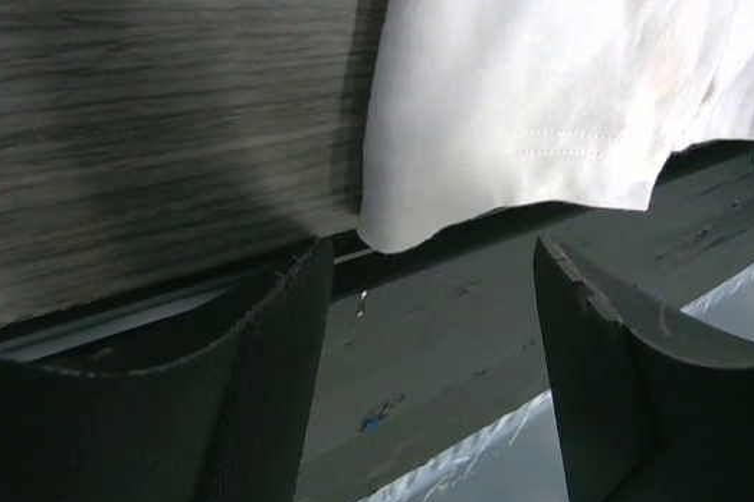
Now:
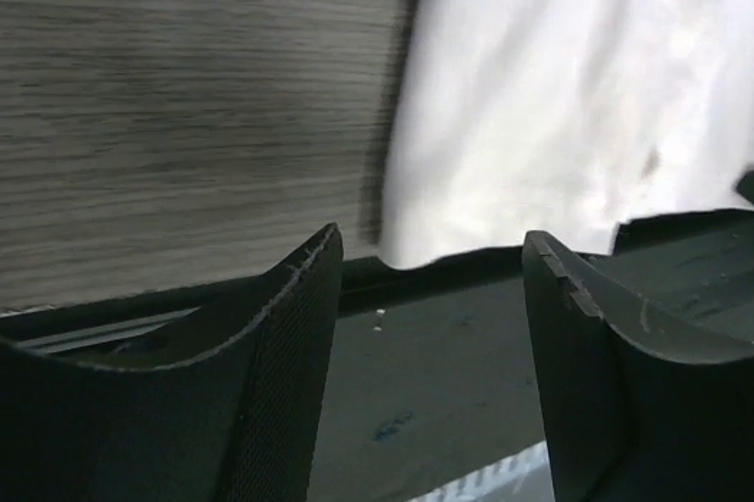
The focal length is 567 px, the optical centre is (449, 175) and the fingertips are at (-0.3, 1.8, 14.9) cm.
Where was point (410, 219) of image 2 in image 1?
[402, 184]
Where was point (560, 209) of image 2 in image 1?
[591, 156]
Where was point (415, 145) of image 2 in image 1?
[410, 83]
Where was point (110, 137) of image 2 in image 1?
out of view
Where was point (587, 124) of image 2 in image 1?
[632, 45]
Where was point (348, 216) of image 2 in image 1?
[317, 182]
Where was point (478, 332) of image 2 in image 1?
[478, 299]
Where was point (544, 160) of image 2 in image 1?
[575, 94]
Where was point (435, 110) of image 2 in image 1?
[439, 31]
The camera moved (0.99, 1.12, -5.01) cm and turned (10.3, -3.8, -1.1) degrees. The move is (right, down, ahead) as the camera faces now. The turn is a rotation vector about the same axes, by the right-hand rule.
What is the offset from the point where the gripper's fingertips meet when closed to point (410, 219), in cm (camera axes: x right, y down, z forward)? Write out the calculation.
In image 1: (402, 184)
Lens distortion: small
With the camera's turn undone = (402, 184) rotated by (-10.3, 3.8, 1.1) degrees = (438, 287)
Parallax in y = 287 - 219 = 68 px
Pixels from centre = 287 - 175 = 112 px
Depth = (focal length * move down - pixels from centre * move ahead) / parallax = (567 * 1.12 - 112 * (-5.01)) / 68 = (635.04 - (-561.12)) / 68 = 1196.16 / 68 = 17.6 cm
Right of the camera = (x - centre x) * depth / focal length = (410 - 449) * 17.6 / 567 = -1.2 cm
Down from the camera = (y - centre y) * depth / focal length = (219 - 175) * 17.6 / 567 = 1.4 cm
Offset = (right, down, depth) - fingertips = (-1.2, 1.4, 17.6) - (-0.3, 1.8, 14.9) = (-0.9, -0.4, 2.7) cm
Between the fingers? no
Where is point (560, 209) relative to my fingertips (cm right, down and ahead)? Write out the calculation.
In image 1: (591, 156)
Lens distortion: small
With the camera's turn undone = (591, 156) rotated by (-10.3, 3.8, 1.1) degrees = (633, 262)
Parallax in x = 633 - 560 = 73 px
Pixels from centre = 633 - 449 = 184 px
Depth = (focal length * move right - pixels from centre * move ahead) / parallax = (567 * 0.99 - 184 * (-5.01)) / 73 = (561.33 - (-921.84)) / 73 = 1483.17 / 73 = 20.3 cm
Right of the camera = (x - centre x) * depth / focal length = (560 - 449) * 20.3 / 567 = 4.0 cm
Down from the camera = (y - centre y) * depth / focal length = (209 - 175) * 20.3 / 567 = 1.2 cm
Offset = (right, down, depth) - fingertips = (4.0, 1.2, 20.3) - (-0.3, 1.8, 14.9) = (4.3, -0.6, 5.4) cm
Between the fingers? no
